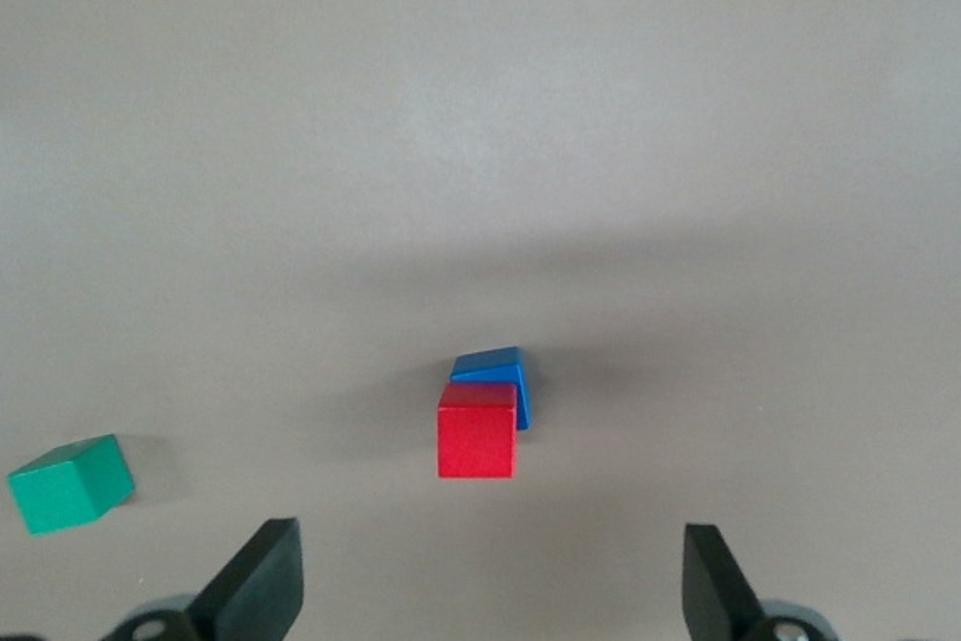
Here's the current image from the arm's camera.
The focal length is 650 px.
The arm's lateral step to align the jaws with the red block near (475,413) is 3 cm to the left.
The blue block near (500,364) lies at roughly 46 cm from the camera.
For the fingertips to be even with the red block near (475,413), the arm must advance 24 cm.
